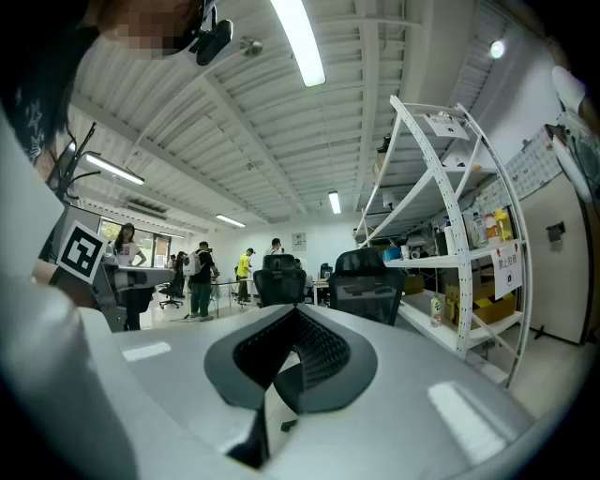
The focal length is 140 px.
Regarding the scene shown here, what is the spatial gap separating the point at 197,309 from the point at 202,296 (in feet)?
1.133

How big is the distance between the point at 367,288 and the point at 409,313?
0.541 meters

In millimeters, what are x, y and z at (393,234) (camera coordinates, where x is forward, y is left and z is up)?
(1935, -1483, 14)

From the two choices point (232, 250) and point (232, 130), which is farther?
point (232, 250)

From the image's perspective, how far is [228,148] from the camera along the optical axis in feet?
6.114

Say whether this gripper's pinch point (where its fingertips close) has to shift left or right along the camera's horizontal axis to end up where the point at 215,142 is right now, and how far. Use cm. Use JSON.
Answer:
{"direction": "left", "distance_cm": 119.8}

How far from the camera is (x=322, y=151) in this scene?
82.21 inches

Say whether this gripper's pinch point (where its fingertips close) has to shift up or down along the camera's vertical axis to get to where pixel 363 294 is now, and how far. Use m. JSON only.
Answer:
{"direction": "down", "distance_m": 0.302}

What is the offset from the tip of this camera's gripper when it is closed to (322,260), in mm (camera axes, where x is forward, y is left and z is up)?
(3891, -731, -649)

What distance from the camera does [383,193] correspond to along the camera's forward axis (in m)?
1.430

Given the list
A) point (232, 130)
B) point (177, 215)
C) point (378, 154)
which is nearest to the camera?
point (378, 154)

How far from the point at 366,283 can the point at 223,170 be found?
2.793m

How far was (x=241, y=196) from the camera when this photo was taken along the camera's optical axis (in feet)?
10.939

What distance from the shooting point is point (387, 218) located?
1.205 meters

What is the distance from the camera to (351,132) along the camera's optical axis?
1704mm

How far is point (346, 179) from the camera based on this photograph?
9.407ft

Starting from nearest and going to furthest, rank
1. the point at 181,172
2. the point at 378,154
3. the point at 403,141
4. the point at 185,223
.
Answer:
the point at 403,141 < the point at 378,154 < the point at 181,172 < the point at 185,223

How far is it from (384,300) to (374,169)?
1.334m

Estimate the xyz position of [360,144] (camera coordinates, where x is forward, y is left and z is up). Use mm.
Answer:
(1897, -1001, 1432)

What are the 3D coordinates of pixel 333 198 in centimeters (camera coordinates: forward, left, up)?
(282.0, -75.2, 77.5)

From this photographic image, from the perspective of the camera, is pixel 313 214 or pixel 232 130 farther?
pixel 313 214

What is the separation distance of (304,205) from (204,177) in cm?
255.3

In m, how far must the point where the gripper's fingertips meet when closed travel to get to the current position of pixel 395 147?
1.217

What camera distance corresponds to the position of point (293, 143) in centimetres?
192.1

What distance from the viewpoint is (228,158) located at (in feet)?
6.794

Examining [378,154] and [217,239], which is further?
[217,239]

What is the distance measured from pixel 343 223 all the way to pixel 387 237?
2.149 meters
